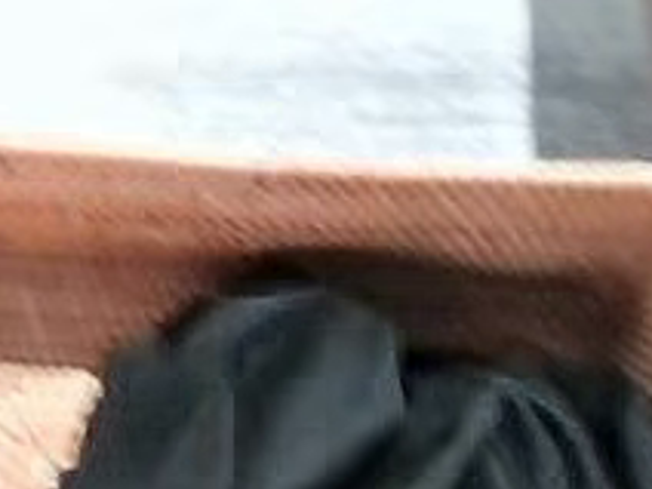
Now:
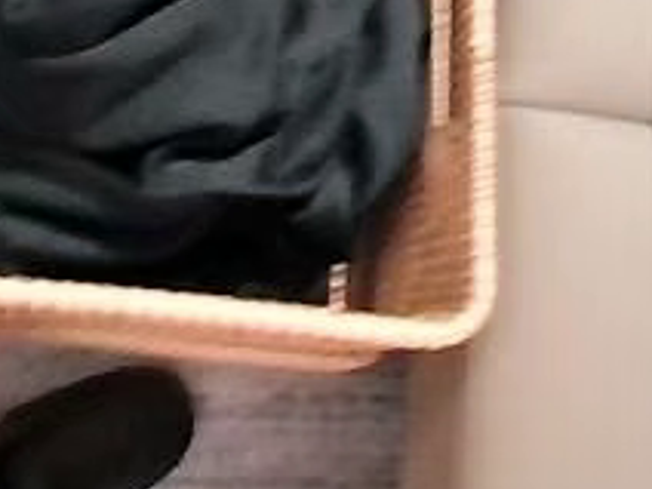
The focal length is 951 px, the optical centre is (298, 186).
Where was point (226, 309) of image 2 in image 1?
out of view
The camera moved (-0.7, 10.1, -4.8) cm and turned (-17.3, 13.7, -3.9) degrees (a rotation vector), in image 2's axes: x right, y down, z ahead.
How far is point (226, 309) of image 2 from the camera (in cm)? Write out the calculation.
Match in image 1: out of view, so can't triangulate
Depth ~ 40.8 cm
